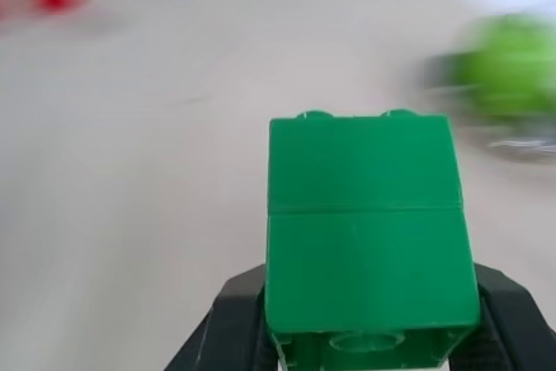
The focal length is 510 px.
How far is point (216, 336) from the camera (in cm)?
6.8
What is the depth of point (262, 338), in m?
0.071
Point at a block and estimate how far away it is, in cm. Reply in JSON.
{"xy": [367, 240], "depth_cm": 7.7}
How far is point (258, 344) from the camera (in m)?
0.069
